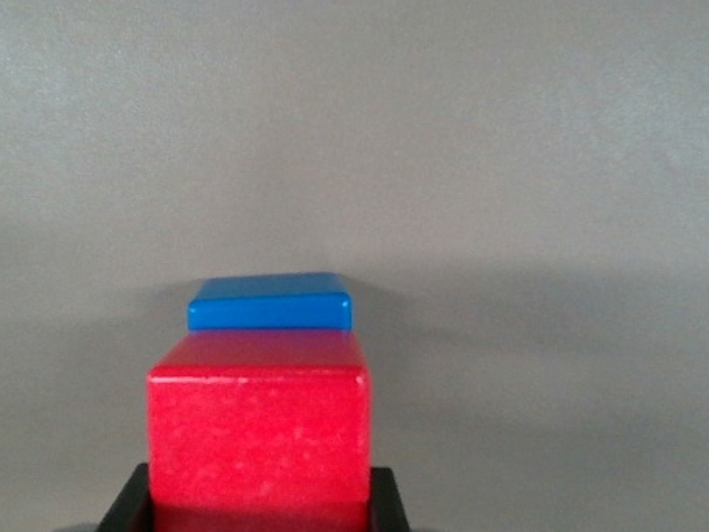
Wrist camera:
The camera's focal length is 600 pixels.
### i need the depth for the red block at pixel (260, 436)
Use a full sentence.
The red block at pixel (260, 436) is at a depth of 13.5 cm.

### What's the depth of the surface at (493, 134) in this frame? Use a full sentence.
From the lens, the surface at (493, 134) is about 22.7 cm away.

### The blue cube at pixel (271, 304): more than 40 cm from the lens or not? Yes or no?
no

### Can you tell how far the surface at (115, 129) is from the camera? Use a full sentence.
In camera coordinates, the surface at (115, 129) has a depth of 21.3 cm.

### Please estimate how far the blue cube at pixel (271, 304) lies from the red block at pixel (260, 436). Use a full sentence.
The blue cube at pixel (271, 304) and the red block at pixel (260, 436) sit about 5.4 cm from each other.

### What's the camera depth reading for the surface at (605, 111)? Use a full sentence.
The camera's distance to the surface at (605, 111) comes out to 23.1 cm.

### Camera-to-surface at (361, 296) range? Use a full sentence.
In camera coordinates, the surface at (361, 296) has a depth of 23.1 cm.

### Estimate depth: the surface at (678, 175). Use a full sentence.
The surface at (678, 175) sits 23.7 cm from the camera.

